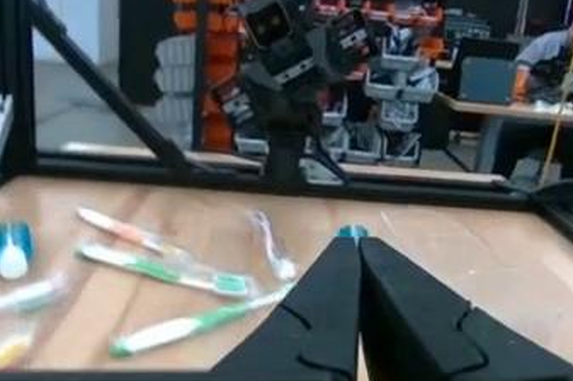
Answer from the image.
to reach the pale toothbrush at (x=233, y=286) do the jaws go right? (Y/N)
N
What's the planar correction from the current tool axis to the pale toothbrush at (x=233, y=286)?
left: 74 mm, down: 227 mm
